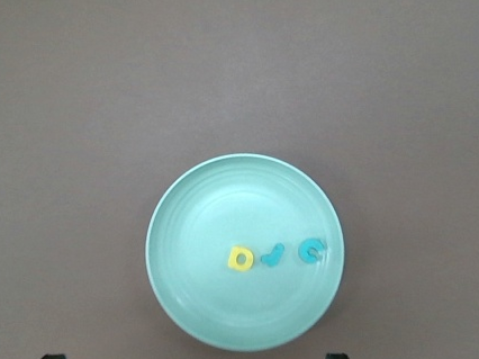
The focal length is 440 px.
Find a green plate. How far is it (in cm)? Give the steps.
Pixel: (252, 301)
Endpoints: (146, 252), (343, 252)
Size in pixels = 343 - 146 = 197 px
Actual size ~ 19.4 cm
Depth = focal length * actual size / size in pixels = 440 * 19.4 / 197 = 43.3 cm
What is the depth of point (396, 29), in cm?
43.6
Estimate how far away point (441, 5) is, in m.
0.432
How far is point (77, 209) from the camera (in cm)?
46.3
